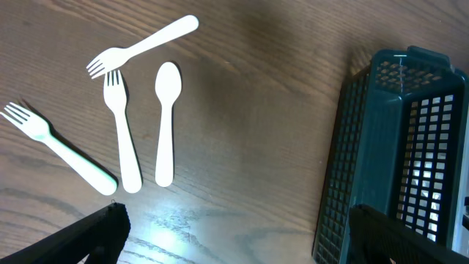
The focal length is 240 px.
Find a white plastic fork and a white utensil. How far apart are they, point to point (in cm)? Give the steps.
White plastic fork: pixel (114, 88), depth ≈ 30.9 cm
White utensil: pixel (28, 122), depth ≈ 29.4 cm
Offset across the image ≈ 11.1 cm
Depth offset = 30.9 − 29.4 = 1.5 cm
Distance = √(offset across the image² + depth offset²) = √(11.1² + 1.5²) = 11.2 cm
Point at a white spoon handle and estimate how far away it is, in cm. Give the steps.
Position in the image: (165, 158)
Opposite edges: (164, 105), (164, 186)
Span in the image = 186 − 105 = 81 px
Real span ≈ 10.8 cm
Depth = focal length × real span ÷ span in the image = 240 × 10.8 ÷ 81 = 32.0 cm
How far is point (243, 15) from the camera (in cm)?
34.3
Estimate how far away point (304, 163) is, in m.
0.338
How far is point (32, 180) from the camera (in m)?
0.294
